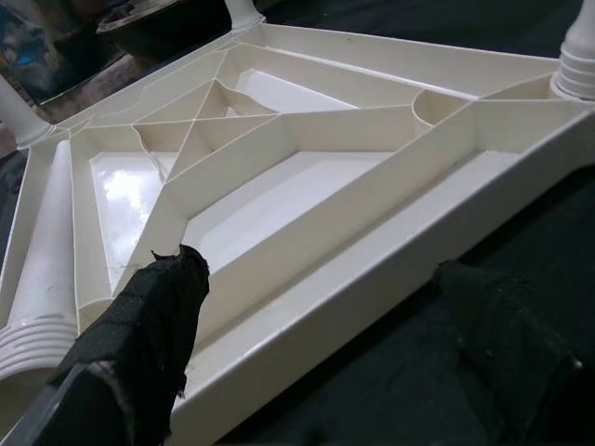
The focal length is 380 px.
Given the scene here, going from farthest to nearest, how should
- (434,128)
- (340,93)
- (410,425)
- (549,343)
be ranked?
(340,93) > (434,128) > (410,425) > (549,343)

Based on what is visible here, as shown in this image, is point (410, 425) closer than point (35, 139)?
Yes

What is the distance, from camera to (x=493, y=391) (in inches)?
2.98

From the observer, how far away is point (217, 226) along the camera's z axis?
241 millimetres

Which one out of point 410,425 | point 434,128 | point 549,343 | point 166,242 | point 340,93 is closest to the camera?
point 549,343

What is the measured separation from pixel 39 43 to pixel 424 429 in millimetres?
994

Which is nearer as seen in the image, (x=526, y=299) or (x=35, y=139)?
(x=526, y=299)

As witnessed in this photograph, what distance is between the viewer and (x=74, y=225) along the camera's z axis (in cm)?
24.9

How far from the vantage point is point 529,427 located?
66mm

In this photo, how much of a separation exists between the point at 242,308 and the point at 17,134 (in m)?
0.37

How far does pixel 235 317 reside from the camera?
18.2 cm

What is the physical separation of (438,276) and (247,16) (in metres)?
0.47

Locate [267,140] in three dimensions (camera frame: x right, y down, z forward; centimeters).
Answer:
(-2.3, -5.5, 25.8)

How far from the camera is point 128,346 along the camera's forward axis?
6.3 centimetres

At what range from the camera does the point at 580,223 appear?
0.16 m

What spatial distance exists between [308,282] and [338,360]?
0.130ft

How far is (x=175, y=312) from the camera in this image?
0.259ft

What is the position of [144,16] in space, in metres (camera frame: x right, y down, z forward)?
(-0.262, -0.345, 0.634)

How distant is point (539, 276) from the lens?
0.15 metres

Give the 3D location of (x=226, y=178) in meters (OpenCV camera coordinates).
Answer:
(-0.050, -0.030, 0.257)

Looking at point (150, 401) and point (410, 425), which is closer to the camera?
point (150, 401)

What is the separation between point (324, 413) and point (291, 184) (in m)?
0.14

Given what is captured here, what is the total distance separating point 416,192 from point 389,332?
76mm
